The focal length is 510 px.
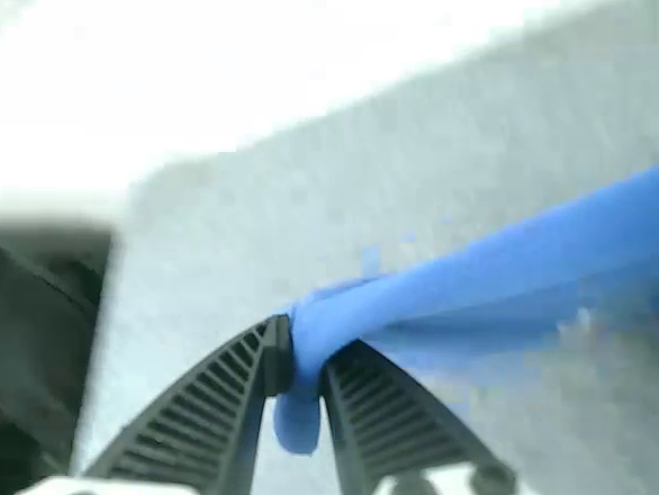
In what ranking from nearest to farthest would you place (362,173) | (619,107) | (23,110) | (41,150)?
(619,107)
(362,173)
(23,110)
(41,150)

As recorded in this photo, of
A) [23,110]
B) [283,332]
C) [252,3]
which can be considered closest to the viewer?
[283,332]

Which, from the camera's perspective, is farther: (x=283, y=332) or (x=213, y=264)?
(x=213, y=264)

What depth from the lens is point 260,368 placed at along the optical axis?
4.45 inches

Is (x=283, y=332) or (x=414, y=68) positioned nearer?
(x=283, y=332)

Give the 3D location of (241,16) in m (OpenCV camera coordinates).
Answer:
(-0.079, -0.207, 0.454)

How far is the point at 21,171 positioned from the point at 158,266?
235mm

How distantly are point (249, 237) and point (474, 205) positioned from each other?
22.9 centimetres

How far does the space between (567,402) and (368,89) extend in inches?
13.47

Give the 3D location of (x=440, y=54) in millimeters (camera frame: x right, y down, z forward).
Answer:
(106, -184, 486)

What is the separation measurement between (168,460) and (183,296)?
469mm

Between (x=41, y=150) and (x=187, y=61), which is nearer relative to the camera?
(x=187, y=61)

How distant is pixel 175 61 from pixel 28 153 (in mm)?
249

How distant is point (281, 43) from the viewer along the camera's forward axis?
18.86 inches

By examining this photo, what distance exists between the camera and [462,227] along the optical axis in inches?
16.49

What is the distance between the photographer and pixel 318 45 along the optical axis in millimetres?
481

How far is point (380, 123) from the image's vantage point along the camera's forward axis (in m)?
0.508

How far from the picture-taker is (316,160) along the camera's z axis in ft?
1.735

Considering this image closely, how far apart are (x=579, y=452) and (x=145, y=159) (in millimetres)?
539

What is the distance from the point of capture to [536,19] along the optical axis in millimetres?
456

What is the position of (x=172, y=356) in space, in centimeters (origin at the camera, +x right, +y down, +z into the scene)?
(-15.6, 10.8, 50.5)

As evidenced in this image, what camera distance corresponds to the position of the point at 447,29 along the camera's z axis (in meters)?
0.466

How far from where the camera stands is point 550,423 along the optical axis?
33.2 centimetres
